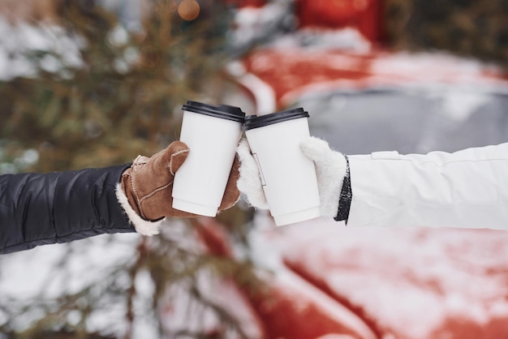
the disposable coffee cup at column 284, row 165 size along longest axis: 149 millimeters
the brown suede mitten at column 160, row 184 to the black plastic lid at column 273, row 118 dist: 187 millimeters
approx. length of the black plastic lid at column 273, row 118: 85 millimeters
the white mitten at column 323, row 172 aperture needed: 105 millimeters
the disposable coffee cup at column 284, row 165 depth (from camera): 978 millimeters
